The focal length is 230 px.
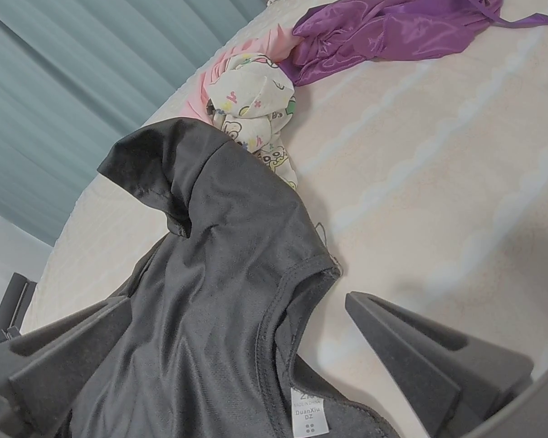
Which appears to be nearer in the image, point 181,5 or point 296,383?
point 296,383

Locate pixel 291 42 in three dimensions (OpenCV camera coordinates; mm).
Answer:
(34, -242, 275)

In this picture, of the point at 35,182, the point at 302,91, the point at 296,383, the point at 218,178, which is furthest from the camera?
the point at 35,182

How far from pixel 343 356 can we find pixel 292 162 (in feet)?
0.610

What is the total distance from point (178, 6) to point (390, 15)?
4.488 ft

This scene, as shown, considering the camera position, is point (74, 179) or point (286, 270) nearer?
point (286, 270)

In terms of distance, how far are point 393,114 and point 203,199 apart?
0.193m

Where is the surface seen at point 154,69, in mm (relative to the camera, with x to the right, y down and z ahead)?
(-710, -907, 1129)

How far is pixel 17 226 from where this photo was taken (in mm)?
1534

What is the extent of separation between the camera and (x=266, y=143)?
249 mm

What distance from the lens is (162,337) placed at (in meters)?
0.202

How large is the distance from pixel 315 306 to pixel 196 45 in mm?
1518

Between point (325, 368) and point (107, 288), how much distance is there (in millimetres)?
386

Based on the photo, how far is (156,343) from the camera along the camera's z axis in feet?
0.693

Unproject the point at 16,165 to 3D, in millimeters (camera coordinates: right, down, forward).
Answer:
(-2094, -359, 1176)

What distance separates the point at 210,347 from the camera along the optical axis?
0.178 metres

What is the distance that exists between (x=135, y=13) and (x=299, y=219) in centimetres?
153.5

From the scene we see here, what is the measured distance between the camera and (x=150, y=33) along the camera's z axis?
966mm

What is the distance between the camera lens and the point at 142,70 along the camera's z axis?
3.617ft

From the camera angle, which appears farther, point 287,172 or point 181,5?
point 181,5

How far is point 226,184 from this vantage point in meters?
0.186

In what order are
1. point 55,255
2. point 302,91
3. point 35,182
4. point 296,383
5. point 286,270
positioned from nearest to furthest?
1. point 296,383
2. point 286,270
3. point 302,91
4. point 55,255
5. point 35,182

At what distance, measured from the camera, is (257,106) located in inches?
8.69
